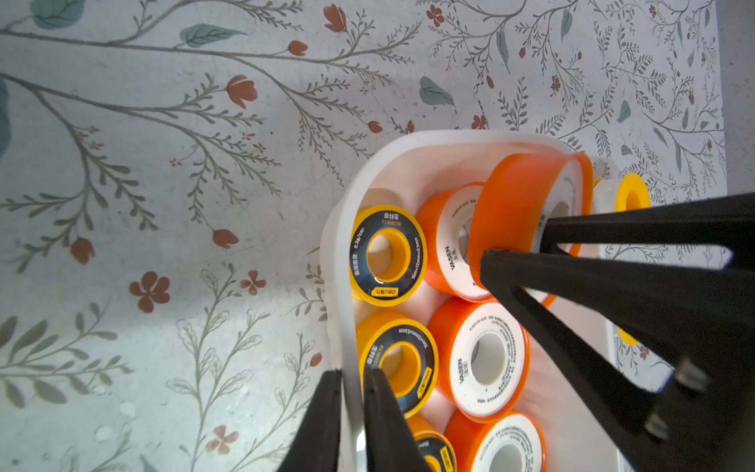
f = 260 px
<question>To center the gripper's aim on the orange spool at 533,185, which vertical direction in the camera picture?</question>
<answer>For pointing at the orange spool at 533,185, the required shift in the wrist image is up.</answer>
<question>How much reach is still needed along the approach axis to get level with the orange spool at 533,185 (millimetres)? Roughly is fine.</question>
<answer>Projected onto the approach axis, the distance from the fingertips to the orange spool at 533,185 comes to 41 mm.</answer>
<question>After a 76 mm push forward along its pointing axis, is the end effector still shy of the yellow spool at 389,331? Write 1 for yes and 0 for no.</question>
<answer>0</answer>
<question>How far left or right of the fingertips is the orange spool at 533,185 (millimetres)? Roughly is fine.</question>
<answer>To be in line with the orange spool at 533,185, the fingertips should slide 70 mm right.</answer>
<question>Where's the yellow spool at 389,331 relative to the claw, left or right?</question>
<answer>Horizontally, the yellow spool at 389,331 is offset from the gripper to the right.</answer>
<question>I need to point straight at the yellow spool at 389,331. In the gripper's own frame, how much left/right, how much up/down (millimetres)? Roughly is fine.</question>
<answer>To center the yellow spool at 389,331 on the tool axis, the gripper moves 16 mm right and 21 mm down.</answer>
